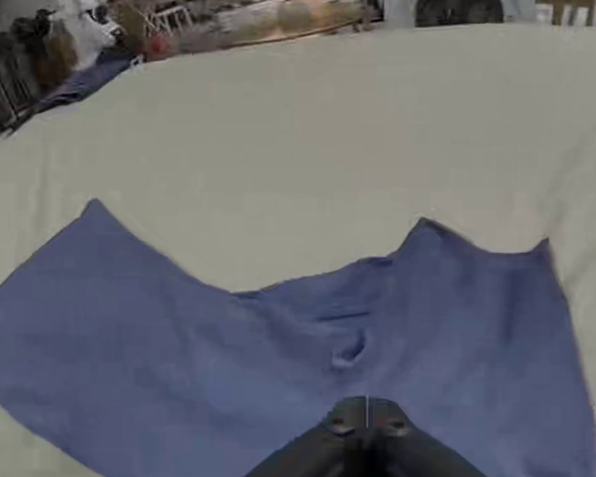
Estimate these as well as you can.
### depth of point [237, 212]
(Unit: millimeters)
454 millimeters

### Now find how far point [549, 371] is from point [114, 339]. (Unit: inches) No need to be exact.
15 inches

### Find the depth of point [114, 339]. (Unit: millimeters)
361 millimeters

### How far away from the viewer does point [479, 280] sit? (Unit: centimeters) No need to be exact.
30 centimeters

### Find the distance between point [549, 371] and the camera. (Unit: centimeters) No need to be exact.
23 centimeters

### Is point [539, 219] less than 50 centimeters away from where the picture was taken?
yes

